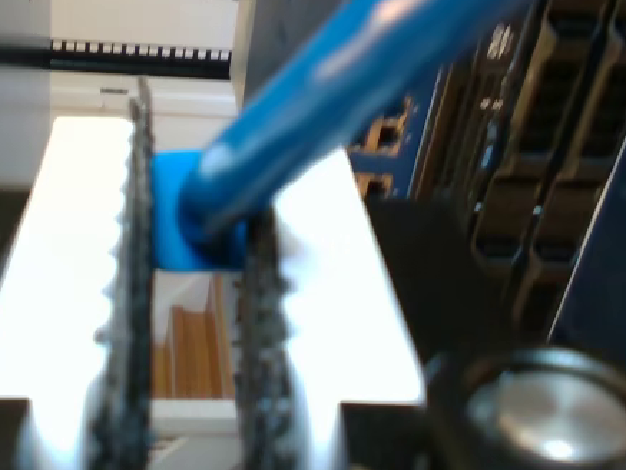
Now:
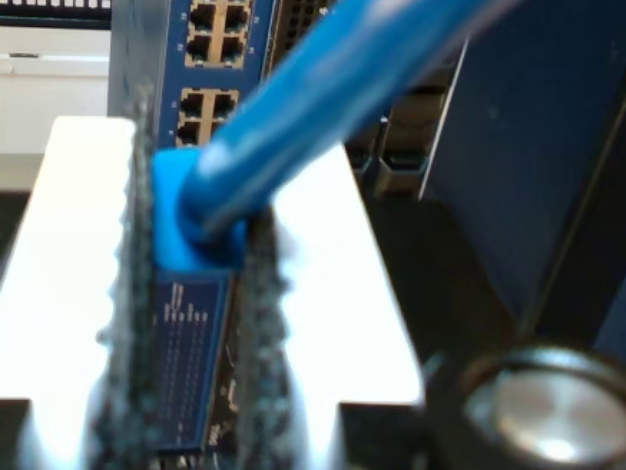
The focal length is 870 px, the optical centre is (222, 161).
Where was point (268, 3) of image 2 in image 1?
[428, 94]
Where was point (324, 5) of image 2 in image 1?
[488, 98]
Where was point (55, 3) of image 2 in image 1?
[165, 53]
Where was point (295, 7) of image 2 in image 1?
[458, 100]
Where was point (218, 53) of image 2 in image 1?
[375, 142]
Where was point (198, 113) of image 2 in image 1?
hidden
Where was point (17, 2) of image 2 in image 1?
[130, 51]
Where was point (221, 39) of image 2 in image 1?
[379, 129]
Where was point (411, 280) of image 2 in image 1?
on the gripper
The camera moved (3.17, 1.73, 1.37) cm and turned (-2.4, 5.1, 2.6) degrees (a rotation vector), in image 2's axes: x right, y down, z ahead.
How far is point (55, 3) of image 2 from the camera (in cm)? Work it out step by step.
Match in image 1: (165, 53)
Lens distortion: small
Corrected for the turn = (165, 53) rotated by (2.4, -5.1, -2.6) degrees = (80, 19)
Parallax in x = 80 − 55 = 25 px
Pixels from centre = 80 − 222 = -142 px
Depth = (focal length × move right − pixels from centre × move ahead) ÷ parallax = (870 × 3.17 − (-142) × 1.37) ÷ 25 = (2757.9 − (-194.54)) ÷ 25 = 2952.44 ÷ 25 = 118.1 cm
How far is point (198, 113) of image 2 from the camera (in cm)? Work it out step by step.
Match in image 1: hidden, so can't triangulate
Estimated depth ≈ 37.9 cm
